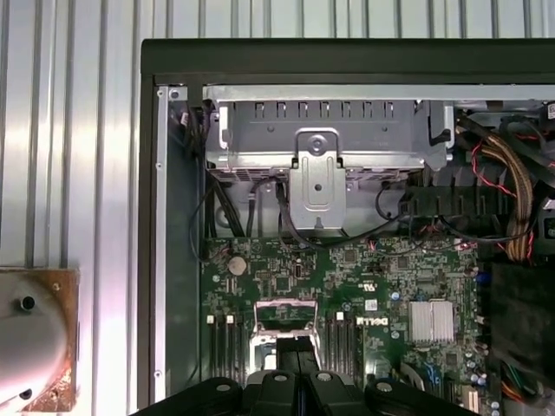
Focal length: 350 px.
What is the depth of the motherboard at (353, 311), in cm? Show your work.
Real size ~ 30.7 cm
Opposite edges: (201, 292), (478, 328)
Size in the image = sqrt((478 - 201)**2 + (328 - 292)**2) = 279 px
Depth = focal length * real size / size in the image = 350 * 30.7 / 279 = 38.5 cm
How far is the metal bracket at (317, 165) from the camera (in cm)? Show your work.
Real size ~ 8.7 cm
Opposite edges: (317, 129), (317, 229)
Size in the image = 229 - 129 = 100 px
Depth = focal length * real size / size in the image = 350 * 8.7 / 100 = 30.4 cm
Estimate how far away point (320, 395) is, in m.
0.097
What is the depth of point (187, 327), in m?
0.325
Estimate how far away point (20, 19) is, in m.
0.416
